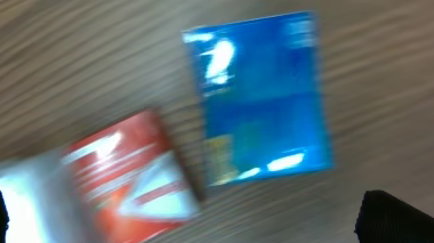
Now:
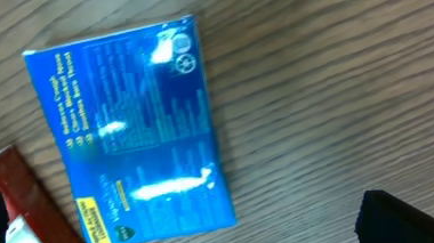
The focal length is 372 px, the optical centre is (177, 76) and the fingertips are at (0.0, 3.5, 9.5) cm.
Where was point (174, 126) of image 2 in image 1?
[294, 84]
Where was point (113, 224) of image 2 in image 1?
[239, 159]
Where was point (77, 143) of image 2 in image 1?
[219, 92]
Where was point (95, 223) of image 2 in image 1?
[225, 157]
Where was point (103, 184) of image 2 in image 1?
[236, 126]
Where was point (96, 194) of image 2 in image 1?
[232, 132]
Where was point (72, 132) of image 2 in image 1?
[216, 85]
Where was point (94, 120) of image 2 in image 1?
[235, 76]
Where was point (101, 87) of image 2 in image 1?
[243, 55]
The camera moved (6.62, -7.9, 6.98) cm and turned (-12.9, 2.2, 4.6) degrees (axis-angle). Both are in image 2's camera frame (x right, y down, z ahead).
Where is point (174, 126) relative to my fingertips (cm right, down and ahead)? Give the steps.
In image 1: (294, 84)
Lens distortion: small
Without the rotation = (294, 84) rotated by (12.9, -2.2, -4.6) degrees = (278, -9)
Shift in y = -9 - 126 = -135 px
Pixels from centre = -9 - 76 = -85 px
Depth = (focal length * move down - pixels from centre * move ahead) / shift = (372 * (-7.9) - (-85) * 6.98) / (-135) = (-2938.8 - (-593.3)) / (-135) = -2345.5 / (-135) = 17.4 cm
Right of the camera = (x - centre x) * depth / focal length = (174 - 177) * 17.4 / 372 = -0.1 cm
Down from the camera = (y - centre y) * depth / focal length = (126 - 76) * 17.4 / 372 = 2.3 cm
Offset = (right, down, depth) - fingertips = (-0.1, 2.3, 17.4) - (0.0, 3.5, 9.5) = (-0.1, -1.2, 7.9) cm
Would closing now pinch that exact spot? no
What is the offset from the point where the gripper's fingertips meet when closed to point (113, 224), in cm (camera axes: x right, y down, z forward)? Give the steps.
In image 1: (239, 159)
Lens distortion: small
Without the rotation = (239, 159) rotated by (12.9, -2.2, -4.6) degrees = (226, 69)
Shift in y = 69 - 224 = -155 px
Pixels from centre = 69 - 76 = -7 px
Depth = (focal length * move down - pixels from centre * move ahead) / shift = (372 * (-7.9) - (-7) * 6.98) / (-155) = (-2938.8 - (-48.86)) / (-155) = -2889.94 / (-155) = 18.6 cm
Right of the camera = (x - centre x) * depth / focal length = (113 - 177) * 18.6 / 372 = -3.2 cm
Down from the camera = (y - centre y) * depth / focal length = (224 - 76) * 18.6 / 372 = 7.4 cm
Offset = (right, down, depth) - fingertips = (-3.2, 7.4, 18.6) - (0.0, 3.5, 9.5) = (-3.2, 3.9, 9.1) cm
Would closing now pinch that exact spot? no
